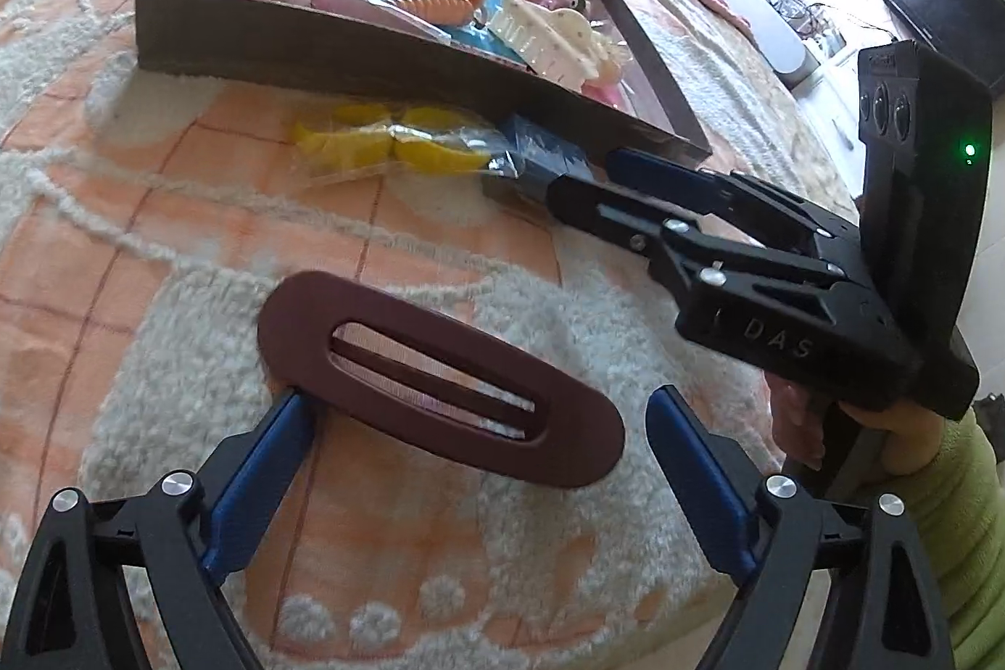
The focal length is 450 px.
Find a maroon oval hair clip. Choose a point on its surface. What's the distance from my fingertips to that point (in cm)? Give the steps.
Where the fingertips would meet: pixel (475, 392), depth ≈ 13.1 cm
Maroon oval hair clip: pixel (507, 413), depth ≈ 11.1 cm
Forward = object depth - fingertip depth = 11.1 - 13.1 = -2.0 cm
Right of the fingertips ≈ 0.8 cm
Down from the fingertips ≈ 0.1 cm
Straight-line distance = sqrt(forward^2 + right^2 + down^2) = sqrt((-2.0)^2 + 0.8^2 + 0.1^2) = 2.2 cm
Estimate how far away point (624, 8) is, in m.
0.307
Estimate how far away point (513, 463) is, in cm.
10.6
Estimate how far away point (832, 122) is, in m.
1.135
